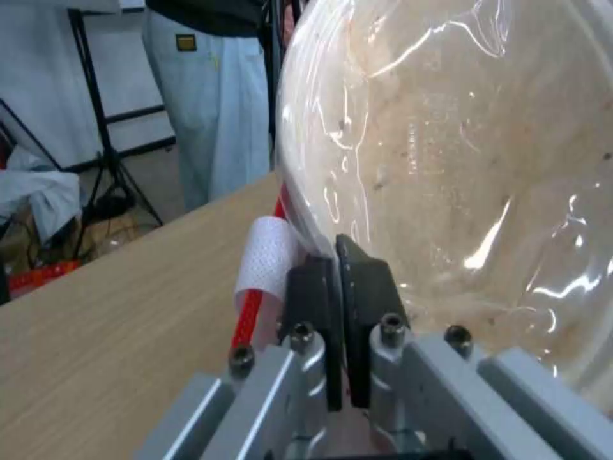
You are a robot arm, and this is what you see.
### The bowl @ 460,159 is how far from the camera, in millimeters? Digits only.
205

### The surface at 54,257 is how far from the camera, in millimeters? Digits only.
1347

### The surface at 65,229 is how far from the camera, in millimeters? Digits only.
1423

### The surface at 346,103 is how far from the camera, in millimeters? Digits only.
183

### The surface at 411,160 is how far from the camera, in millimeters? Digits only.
203

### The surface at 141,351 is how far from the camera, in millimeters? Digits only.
357

